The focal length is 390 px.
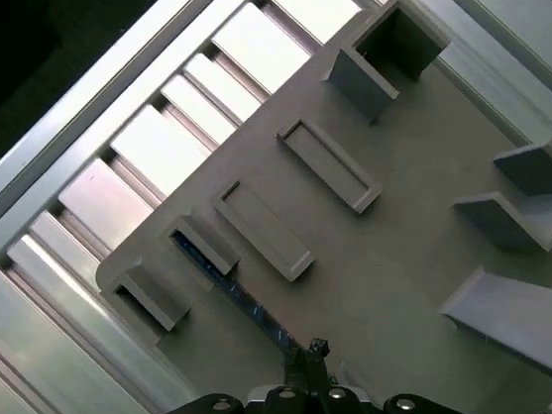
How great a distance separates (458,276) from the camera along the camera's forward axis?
8.02 inches

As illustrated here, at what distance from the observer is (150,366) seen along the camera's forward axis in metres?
0.207

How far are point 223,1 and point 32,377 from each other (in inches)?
8.88

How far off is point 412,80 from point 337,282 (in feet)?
0.374

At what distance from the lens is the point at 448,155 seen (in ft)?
0.673

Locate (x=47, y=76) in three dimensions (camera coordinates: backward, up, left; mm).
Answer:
(-1024, 343, 603)

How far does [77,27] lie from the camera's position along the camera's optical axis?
102.8 cm

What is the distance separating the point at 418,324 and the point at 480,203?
7.0 cm

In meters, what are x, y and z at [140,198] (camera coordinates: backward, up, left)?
(-0.209, 0.005, 0.072)

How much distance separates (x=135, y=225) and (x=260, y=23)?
0.421 feet

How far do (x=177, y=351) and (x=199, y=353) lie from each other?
1.1 cm

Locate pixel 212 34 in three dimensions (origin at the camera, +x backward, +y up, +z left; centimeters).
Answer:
(-21.3, 9.4, 3.5)

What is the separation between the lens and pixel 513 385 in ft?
0.672

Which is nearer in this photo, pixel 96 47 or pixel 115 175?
pixel 115 175

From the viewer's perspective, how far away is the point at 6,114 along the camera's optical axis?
40.17 inches

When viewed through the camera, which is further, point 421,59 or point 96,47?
point 96,47

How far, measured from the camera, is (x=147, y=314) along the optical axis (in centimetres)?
18.3

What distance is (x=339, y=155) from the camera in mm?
193

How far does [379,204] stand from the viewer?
204 millimetres

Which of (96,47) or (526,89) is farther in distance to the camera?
(96,47)

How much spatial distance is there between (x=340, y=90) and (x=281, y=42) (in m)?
0.044

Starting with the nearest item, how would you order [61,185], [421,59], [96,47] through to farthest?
[421,59]
[61,185]
[96,47]

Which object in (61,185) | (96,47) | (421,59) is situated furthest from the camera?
(96,47)
